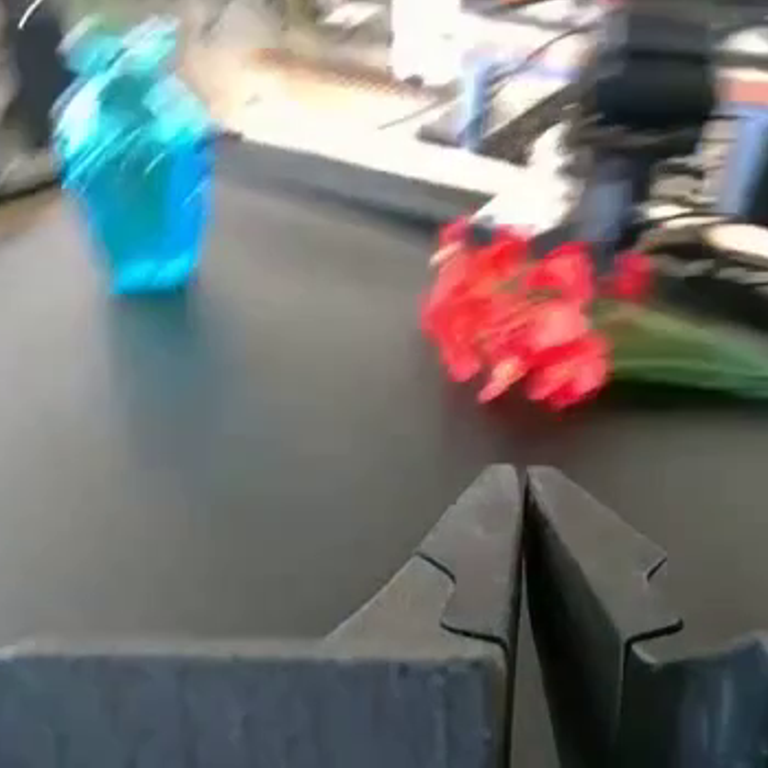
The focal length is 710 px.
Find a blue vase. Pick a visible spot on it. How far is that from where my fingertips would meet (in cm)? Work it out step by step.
Where the fingertips would meet: pixel (527, 503), depth ≈ 11.0 cm
Blue vase: pixel (132, 139), depth ≈ 35.6 cm
Forward = object depth − fingertip depth = 35.6 − 11.0 = 24.6 cm
Right of the fingertips ≈ -17.5 cm
Down from the fingertips ≈ -14.0 cm
Distance = √(forward² + right² + down²) = √(24.6² + (-17.5)² + (-14.0)²) = 33.3 cm
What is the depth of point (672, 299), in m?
0.451
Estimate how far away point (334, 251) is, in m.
0.467
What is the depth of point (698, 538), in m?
0.284
